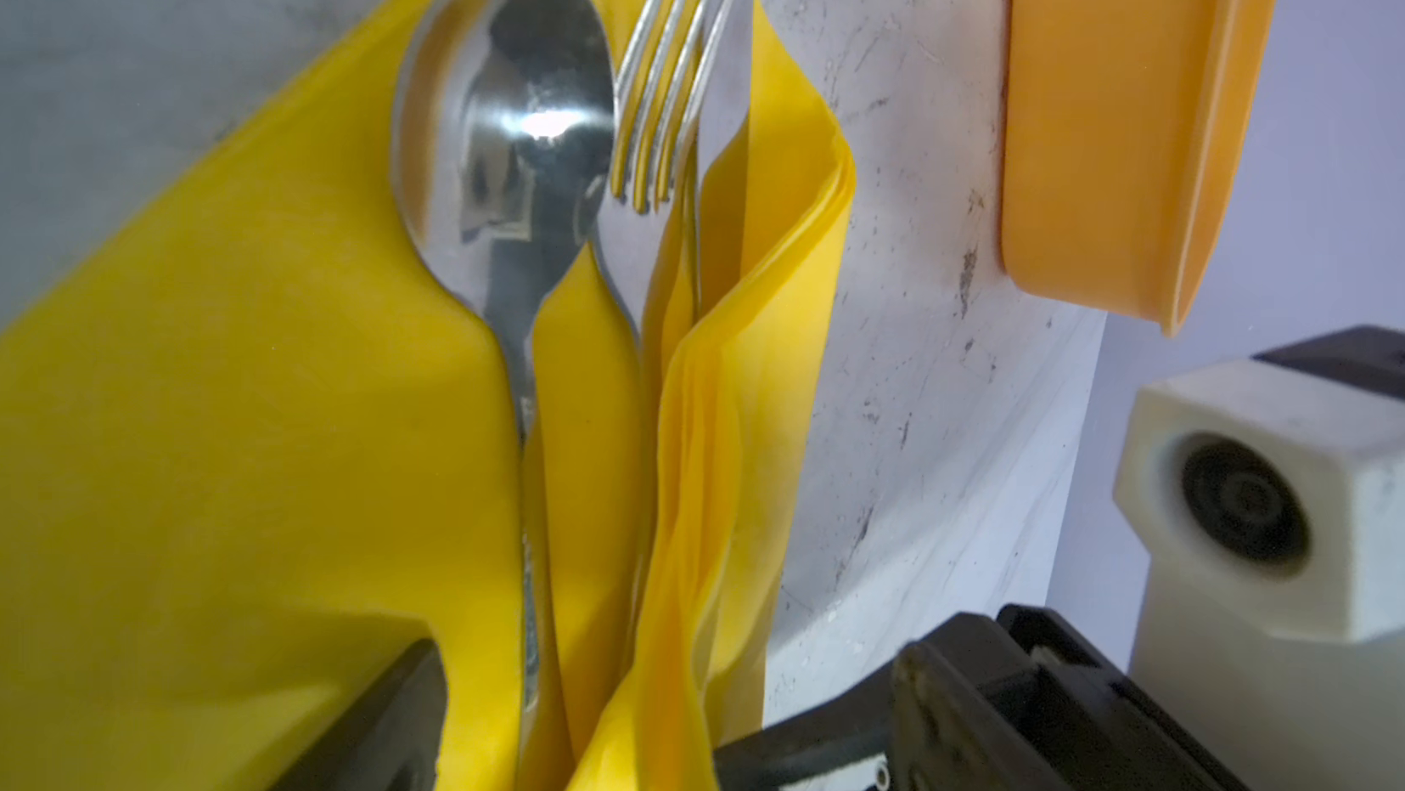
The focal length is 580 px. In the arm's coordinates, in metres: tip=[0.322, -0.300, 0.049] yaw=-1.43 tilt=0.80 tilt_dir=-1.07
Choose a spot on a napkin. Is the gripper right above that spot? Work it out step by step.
Napkin: pixel (183, 466)
Going straight down, the gripper lands at: (568, 599)
Offset right in the picture: about -0.054 m
Offset up in the picture: about 0.042 m
Picture right, in the arm's axes = (cos(yaw), sin(yaw)) = (cos(-1.43), sin(-1.43)) = (0.140, -0.990)
Picture up, in the arm's axes = (-sin(yaw), cos(yaw)) = (0.990, 0.140)
Move = offset right * picture right + offset up * picture up = -0.054 * (0.140, -0.990) + 0.042 * (0.990, 0.140) = (0.034, 0.059) m
Target = tip + move = (0.322, -0.300) + (0.034, 0.059) = (0.356, -0.241) m
Distance to move = sqrt(0.034^2 + 0.059^2) = 0.068 m
Lined up (within 0.02 m)? 0.068 >= 0.02, so no
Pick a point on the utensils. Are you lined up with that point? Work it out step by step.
Utensils: pixel (510, 130)
Going straight down, the gripper lands at: (568, 599)
Offset right in the picture: about -0.016 m
Offset up in the picture: about 0.080 m
Picture right, in the arm's axes = (cos(yaw), sin(yaw)) = (cos(-1.43), sin(-1.43)) = (0.140, -0.990)
Picture up, in the arm's axes = (-sin(yaw), cos(yaw)) = (0.990, 0.140)
Move = offset right * picture right + offset up * picture up = -0.016 * (0.140, -0.990) + 0.080 * (0.990, 0.140) = (0.077, 0.027) m
Target = tip + move = (0.322, -0.300) + (0.077, 0.027) = (0.399, -0.273) m
Distance to move = sqrt(0.077^2 + 0.027^2) = 0.082 m
Lined up (within 0.02 m)? 0.082 >= 0.02, so no
